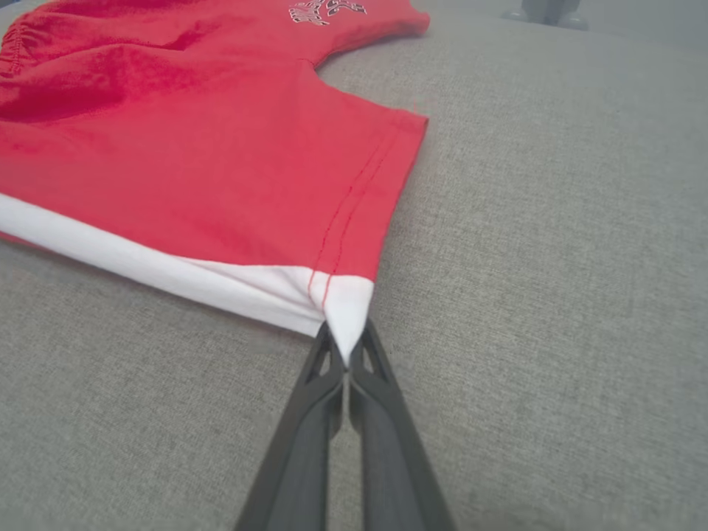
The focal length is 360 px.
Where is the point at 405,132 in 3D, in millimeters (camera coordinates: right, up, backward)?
(27, 69, -198)

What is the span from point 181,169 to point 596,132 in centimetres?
21.9

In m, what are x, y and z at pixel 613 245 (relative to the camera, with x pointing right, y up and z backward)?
(0.111, 0.008, -0.158)

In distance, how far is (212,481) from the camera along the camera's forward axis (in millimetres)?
130

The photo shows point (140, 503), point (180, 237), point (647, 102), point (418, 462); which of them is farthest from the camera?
point (647, 102)

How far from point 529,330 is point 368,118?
13.7cm

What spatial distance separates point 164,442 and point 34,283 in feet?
0.41

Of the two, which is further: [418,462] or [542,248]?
[542,248]

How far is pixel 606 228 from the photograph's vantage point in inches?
6.40

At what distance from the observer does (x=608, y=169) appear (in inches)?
7.16

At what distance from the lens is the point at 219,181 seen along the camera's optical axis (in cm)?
18.5

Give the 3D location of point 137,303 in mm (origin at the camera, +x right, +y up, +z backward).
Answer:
(-105, -18, -171)

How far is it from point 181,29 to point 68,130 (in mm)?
106

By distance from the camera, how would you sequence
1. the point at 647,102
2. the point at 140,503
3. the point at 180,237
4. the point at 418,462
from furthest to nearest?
the point at 647,102, the point at 180,237, the point at 140,503, the point at 418,462

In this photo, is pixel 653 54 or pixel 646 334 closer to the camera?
pixel 646 334

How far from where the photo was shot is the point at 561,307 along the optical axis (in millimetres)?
145

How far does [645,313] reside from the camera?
0.458ft

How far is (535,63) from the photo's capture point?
0.794 ft

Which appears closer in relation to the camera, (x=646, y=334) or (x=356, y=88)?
(x=646, y=334)

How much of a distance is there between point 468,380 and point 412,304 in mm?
37

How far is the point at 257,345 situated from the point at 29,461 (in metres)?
0.12

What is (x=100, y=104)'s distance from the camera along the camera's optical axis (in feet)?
0.78

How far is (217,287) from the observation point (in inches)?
5.72
